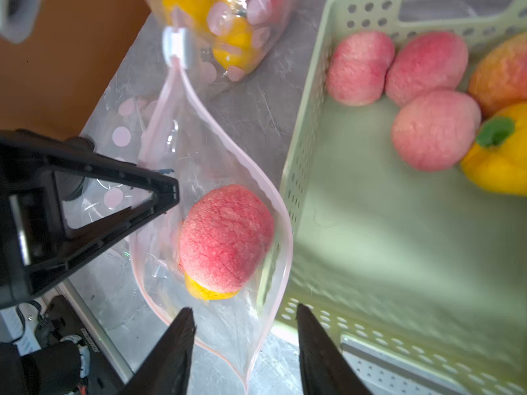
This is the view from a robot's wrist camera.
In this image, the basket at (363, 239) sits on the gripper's right.
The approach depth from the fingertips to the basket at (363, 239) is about 12.5 cm.
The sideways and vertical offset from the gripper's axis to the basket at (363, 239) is 12.2 cm right and 5.5 cm down.
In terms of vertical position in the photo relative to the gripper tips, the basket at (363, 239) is further up.
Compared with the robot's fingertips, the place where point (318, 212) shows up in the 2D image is higher.
